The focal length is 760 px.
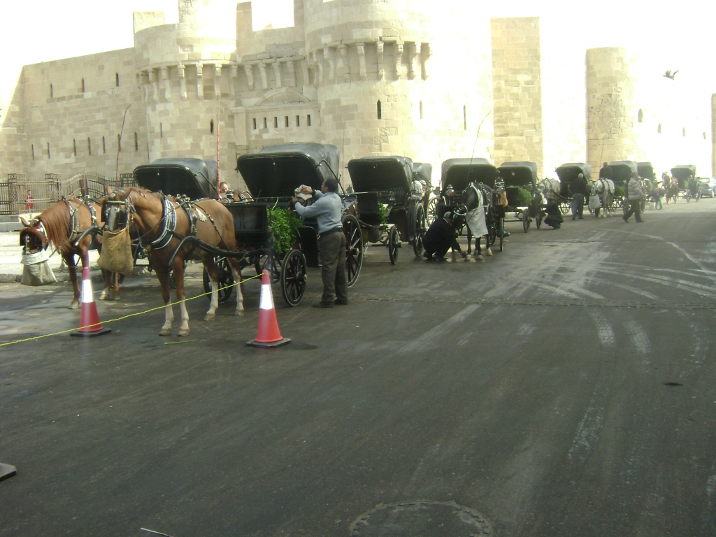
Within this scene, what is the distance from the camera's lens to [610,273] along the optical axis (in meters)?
11.2

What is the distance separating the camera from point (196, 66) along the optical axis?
31250 mm

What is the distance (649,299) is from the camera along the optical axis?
880 centimetres

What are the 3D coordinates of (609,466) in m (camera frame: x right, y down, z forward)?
(1.24, 0.98, 3.75)

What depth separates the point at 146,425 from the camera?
4.63 metres

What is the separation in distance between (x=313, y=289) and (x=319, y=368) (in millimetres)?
4810

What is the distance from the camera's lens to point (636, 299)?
28.9 ft

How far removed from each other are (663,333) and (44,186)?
32.0 meters

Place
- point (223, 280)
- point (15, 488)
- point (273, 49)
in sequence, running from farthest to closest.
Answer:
point (273, 49)
point (223, 280)
point (15, 488)

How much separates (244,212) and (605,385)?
5500mm

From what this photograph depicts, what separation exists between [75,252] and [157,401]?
545 cm

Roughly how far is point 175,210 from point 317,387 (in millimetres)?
3475

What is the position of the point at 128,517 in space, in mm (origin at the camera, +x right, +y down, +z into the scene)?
(-1010, 1096, 3342)

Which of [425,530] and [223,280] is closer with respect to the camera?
[425,530]

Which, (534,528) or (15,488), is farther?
(15,488)

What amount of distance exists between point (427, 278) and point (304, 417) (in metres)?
6.76

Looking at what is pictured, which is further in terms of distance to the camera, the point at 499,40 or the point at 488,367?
the point at 499,40

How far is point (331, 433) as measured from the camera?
4355mm

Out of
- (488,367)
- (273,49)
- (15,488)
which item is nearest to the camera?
(15,488)

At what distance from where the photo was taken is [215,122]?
32.0 metres

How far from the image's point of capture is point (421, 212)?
14523mm

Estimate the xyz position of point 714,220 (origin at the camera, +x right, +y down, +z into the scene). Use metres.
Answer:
(10.61, -1.42, 22.59)

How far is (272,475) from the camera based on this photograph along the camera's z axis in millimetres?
3758
